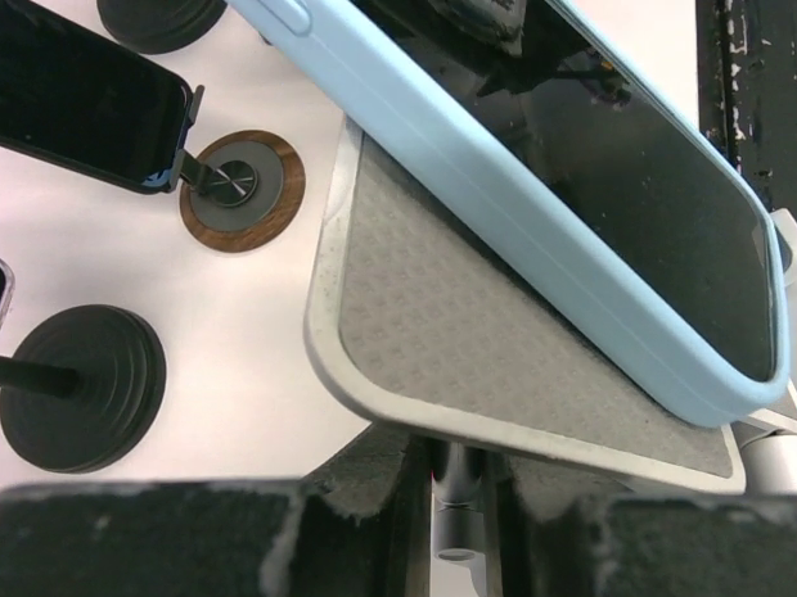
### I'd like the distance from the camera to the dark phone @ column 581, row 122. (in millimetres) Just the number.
98

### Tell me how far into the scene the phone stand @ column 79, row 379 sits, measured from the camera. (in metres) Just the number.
0.357

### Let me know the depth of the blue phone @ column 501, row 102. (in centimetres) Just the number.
8.7

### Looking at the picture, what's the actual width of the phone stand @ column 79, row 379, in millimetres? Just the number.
112

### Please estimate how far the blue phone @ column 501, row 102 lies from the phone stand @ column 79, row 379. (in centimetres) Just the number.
38.1

